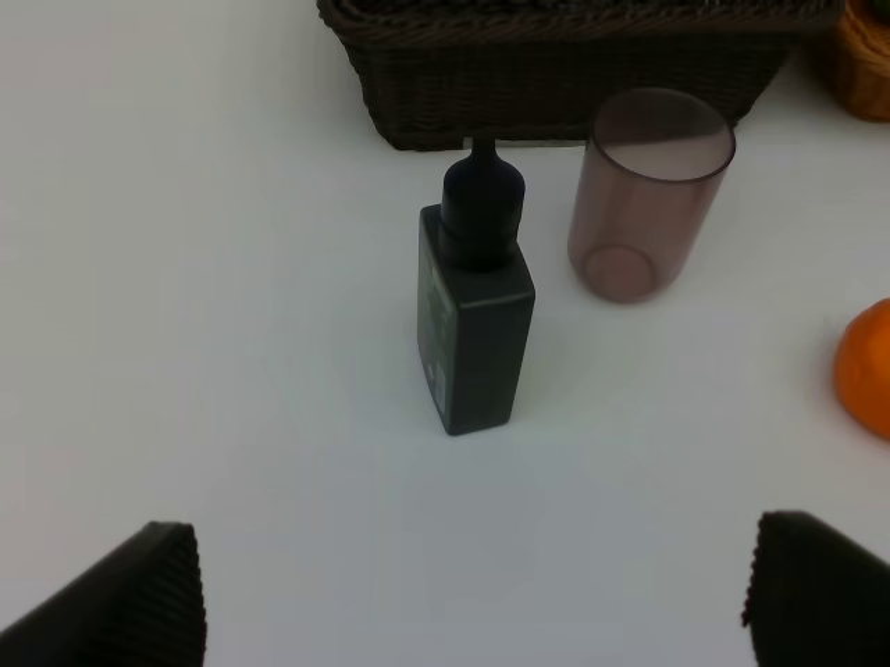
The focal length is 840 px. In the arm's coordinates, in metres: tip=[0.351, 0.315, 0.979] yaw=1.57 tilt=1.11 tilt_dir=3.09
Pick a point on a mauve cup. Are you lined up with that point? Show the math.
Mauve cup: at (645, 195)
Spot straight below the gripper: below the image
Offset right in the image ≈ 0.101 m
Offset up in the image ≈ 0.244 m
Image right, in the arm's axes = (cos(yaw), sin(yaw)) = (cos(1.57), sin(1.57)) = (0.001, 1.000)
Image up, in the arm's axes = (-sin(yaw), cos(yaw)) = (-1.000, 0.001)
Move = offset right * image right + offset up * image up = 0.101 * (0.001, 1.000) + 0.244 * (-1.000, 0.001) = (-0.244, 0.101) m
Goal = tip + move = (0.351, 0.315) + (-0.244, 0.101) = (0.107, 0.416) m
Distance to move = sqrt((-0.244)^2 + 0.101^2) = 0.264 m
Lined up (within 0.02 m)? 0.264 >= 0.02, so no
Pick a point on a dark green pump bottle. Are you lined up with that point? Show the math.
Dark green pump bottle: at (474, 327)
Spot straight below the gripper: below the image
Offset right in the image ≈ 0.020 m
Offset up in the image ≈ 0.168 m
Image right, in the arm's axes = (cos(yaw), sin(yaw)) = (cos(1.57), sin(1.57)) = (0.001, 1.000)
Image up, in the arm's axes = (-sin(yaw), cos(yaw)) = (-1.000, 0.001)
Move = offset right * image right + offset up * image up = 0.020 * (0.001, 1.000) + 0.168 * (-1.000, 0.001) = (-0.168, 0.020) m
Goal = tip + move = (0.351, 0.315) + (-0.168, 0.020) = (0.183, 0.335) m
Distance to move = sqrt((-0.168)^2 + 0.020^2) = 0.169 m
Lined up (within 0.02 m)? 0.169 >= 0.02, so no
